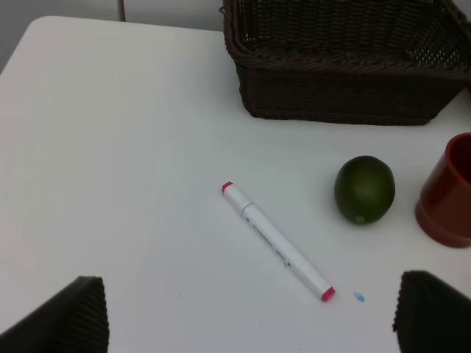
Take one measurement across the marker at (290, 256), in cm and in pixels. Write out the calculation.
Actual span ≈ 16.0 cm
Edges: (223, 184), (330, 298)
Span in the image = √((330 − 223)² + (298 − 184)²) = 156 px
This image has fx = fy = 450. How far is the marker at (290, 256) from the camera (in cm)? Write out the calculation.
Depth = focal length × actual span ÷ span in the image = 450 × 16.0 ÷ 156 = 46.2 cm
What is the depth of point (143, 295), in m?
0.405
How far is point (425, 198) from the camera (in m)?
0.455
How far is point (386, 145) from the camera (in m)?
0.563
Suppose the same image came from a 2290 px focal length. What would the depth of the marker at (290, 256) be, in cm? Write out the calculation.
Depth = focal length × actual span ÷ span in the image = 2290 × 16.0 ÷ 156 = 234.9 cm
